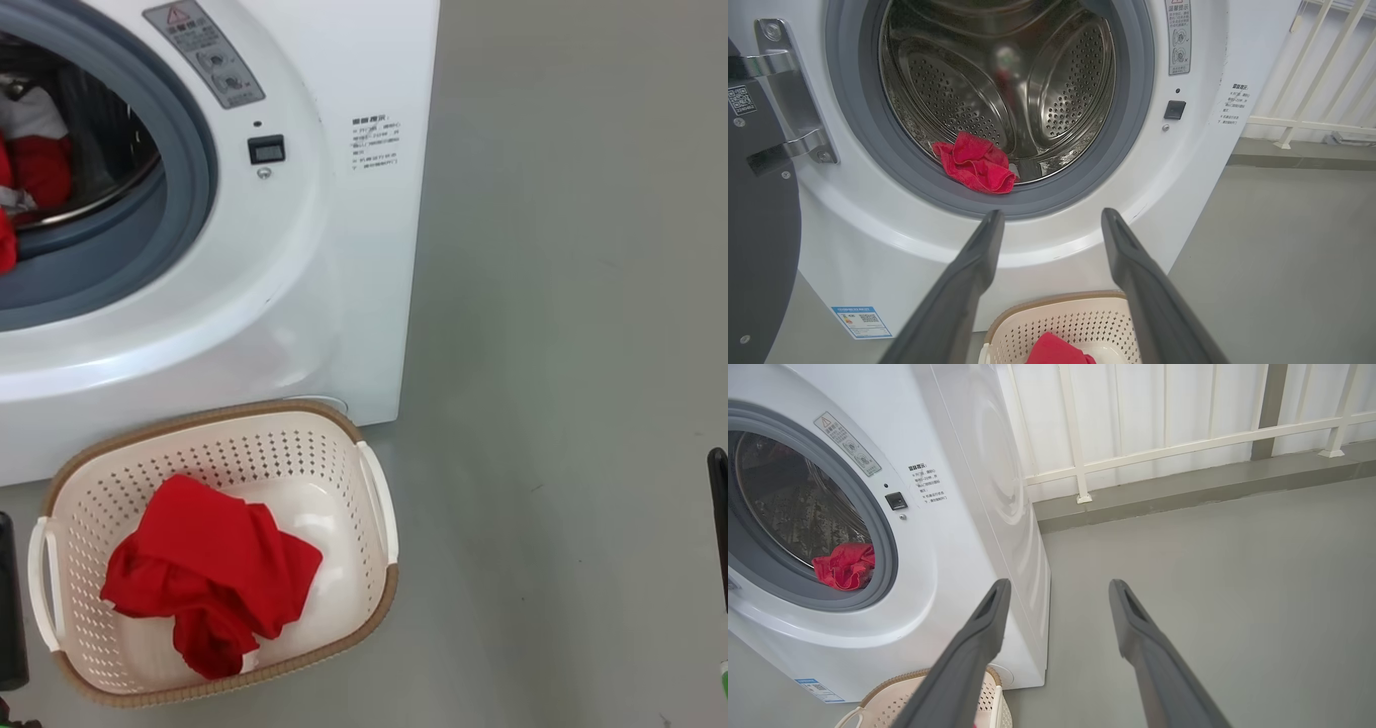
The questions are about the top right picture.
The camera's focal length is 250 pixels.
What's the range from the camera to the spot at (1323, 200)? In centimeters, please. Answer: The depth is 118.0 centimeters.
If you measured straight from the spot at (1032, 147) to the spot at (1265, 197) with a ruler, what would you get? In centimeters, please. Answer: I get 124.7 centimeters.
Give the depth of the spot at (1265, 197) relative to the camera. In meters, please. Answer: It's about 1.122 meters away.
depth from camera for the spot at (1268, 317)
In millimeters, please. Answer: I'd estimate 612 millimeters.
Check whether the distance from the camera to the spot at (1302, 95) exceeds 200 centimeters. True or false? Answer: False
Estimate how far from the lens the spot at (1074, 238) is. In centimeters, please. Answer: About 38.4 centimeters.
